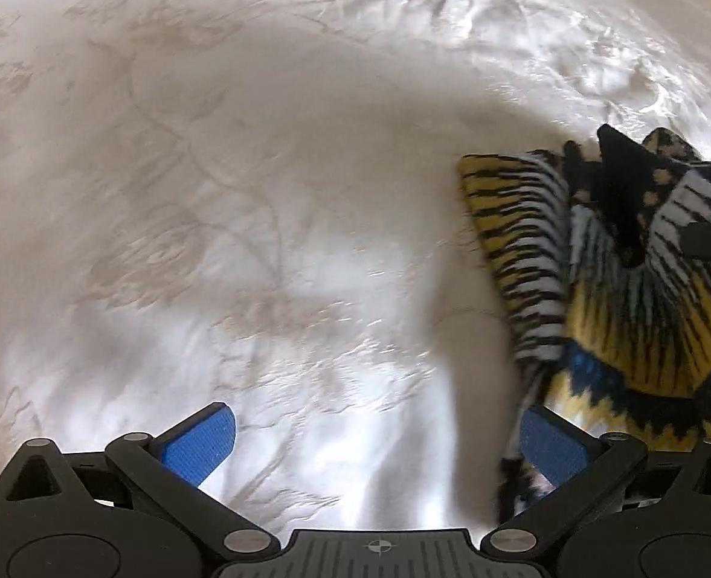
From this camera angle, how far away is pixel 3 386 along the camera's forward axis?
0.14 meters

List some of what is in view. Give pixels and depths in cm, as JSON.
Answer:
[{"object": "embroidered bedspread", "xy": [202, 174], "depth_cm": 20.6}, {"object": "sweater", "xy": [655, 295], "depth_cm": 22.5}]

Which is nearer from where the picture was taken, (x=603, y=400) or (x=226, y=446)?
(x=226, y=446)

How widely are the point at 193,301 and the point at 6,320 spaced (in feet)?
0.29

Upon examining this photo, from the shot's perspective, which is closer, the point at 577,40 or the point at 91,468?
the point at 91,468

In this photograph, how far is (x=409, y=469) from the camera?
0.17 meters

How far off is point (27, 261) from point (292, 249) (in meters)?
0.13

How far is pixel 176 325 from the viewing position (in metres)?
0.17

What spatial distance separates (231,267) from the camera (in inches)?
7.43

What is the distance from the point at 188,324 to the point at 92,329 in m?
0.04

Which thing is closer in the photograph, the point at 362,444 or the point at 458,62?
the point at 362,444

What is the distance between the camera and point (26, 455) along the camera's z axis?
74 mm

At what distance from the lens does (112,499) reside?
8.0cm

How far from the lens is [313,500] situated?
159 mm

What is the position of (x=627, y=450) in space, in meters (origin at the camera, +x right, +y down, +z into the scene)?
(0.058, 0.035, 0.080)

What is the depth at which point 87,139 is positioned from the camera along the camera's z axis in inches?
7.76

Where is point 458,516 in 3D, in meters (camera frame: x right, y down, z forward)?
(0.043, 0.096, 0.169)

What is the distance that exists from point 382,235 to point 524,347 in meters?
0.09
